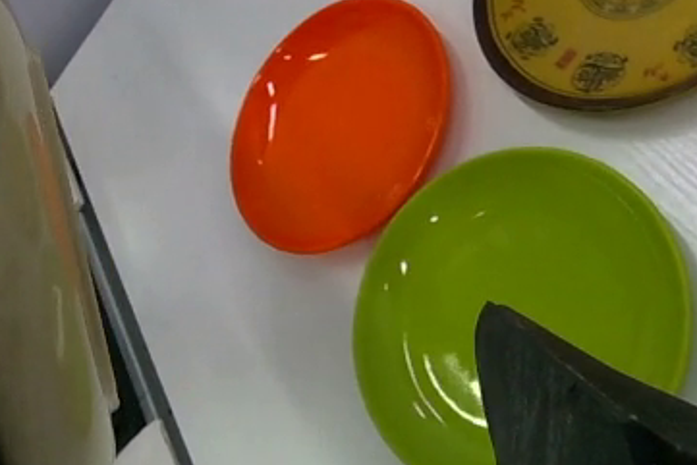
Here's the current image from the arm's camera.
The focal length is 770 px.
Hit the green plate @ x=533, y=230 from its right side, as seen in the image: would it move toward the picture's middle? yes
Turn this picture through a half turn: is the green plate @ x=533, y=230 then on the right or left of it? left
